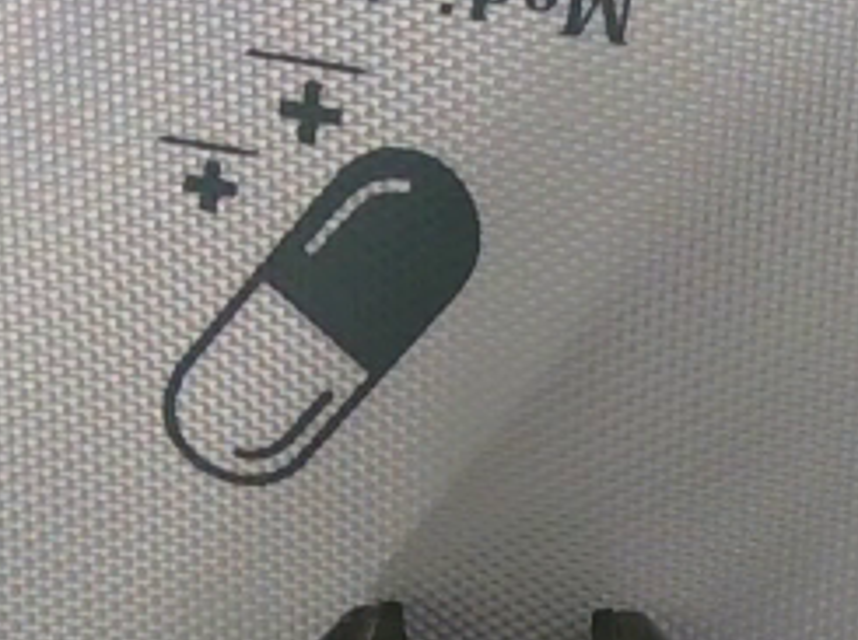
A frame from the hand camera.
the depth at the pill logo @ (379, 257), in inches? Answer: 5.3 in
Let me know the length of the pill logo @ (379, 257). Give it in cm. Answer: 3.9 cm
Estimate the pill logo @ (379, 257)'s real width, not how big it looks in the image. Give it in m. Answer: 0.016 m
